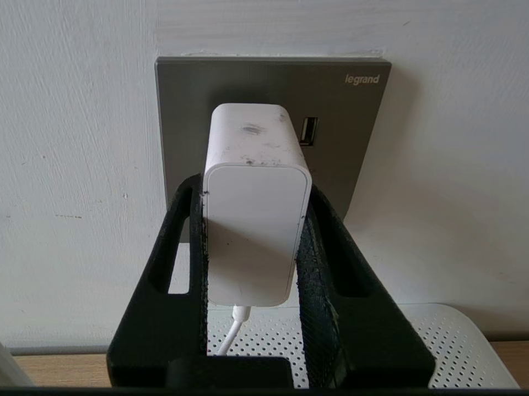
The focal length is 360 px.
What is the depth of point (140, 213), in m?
0.179
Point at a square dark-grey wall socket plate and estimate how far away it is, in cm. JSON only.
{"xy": [349, 132], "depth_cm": 14.4}
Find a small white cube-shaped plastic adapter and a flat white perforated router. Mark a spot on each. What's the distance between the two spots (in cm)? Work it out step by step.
Small white cube-shaped plastic adapter: at (255, 219), depth ≈ 10.3 cm
Flat white perforated router: at (442, 341), depth ≈ 20.1 cm
Offset across the image ≈ 13.8 cm
Depth offset = 20.1 − 10.3 = 9.8 cm
Distance = √(offset across the image² + depth offset²) = √(13.8² + 9.8²) = 16.9 cm
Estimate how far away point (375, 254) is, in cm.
19.9
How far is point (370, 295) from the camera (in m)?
0.076
